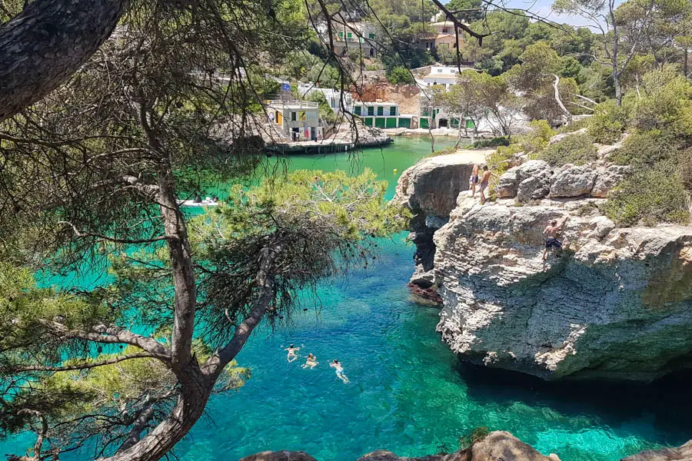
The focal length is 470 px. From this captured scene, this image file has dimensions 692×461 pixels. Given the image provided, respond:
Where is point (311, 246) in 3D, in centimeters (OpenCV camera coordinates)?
(-47, 22, 640)

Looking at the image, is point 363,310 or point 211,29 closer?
point 211,29

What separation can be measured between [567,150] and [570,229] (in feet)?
7.32

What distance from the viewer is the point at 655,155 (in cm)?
1019

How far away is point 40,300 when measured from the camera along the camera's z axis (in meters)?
4.46

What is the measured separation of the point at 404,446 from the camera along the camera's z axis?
10359mm

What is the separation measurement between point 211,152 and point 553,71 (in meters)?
22.9

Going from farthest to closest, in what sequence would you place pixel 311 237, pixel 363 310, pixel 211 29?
1. pixel 363 310
2. pixel 311 237
3. pixel 211 29

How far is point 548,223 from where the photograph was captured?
10.2 meters

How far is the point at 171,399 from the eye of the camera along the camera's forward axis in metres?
5.98

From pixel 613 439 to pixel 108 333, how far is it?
1089 cm

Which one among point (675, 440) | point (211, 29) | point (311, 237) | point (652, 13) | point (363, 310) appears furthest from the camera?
point (652, 13)

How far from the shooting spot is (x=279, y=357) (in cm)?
1341

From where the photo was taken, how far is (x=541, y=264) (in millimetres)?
10484

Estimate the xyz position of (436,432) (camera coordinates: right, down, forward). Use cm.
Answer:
(208, 465, 1078)

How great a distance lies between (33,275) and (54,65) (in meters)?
4.35

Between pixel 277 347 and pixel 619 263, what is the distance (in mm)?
9155

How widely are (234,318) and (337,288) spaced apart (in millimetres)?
12289

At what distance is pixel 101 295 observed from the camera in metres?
5.25

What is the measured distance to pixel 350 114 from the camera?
2711 mm

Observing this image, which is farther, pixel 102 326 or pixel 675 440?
pixel 675 440

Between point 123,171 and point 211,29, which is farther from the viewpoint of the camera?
point 123,171

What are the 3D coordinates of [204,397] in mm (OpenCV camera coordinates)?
(-1191, 1412, 3955)
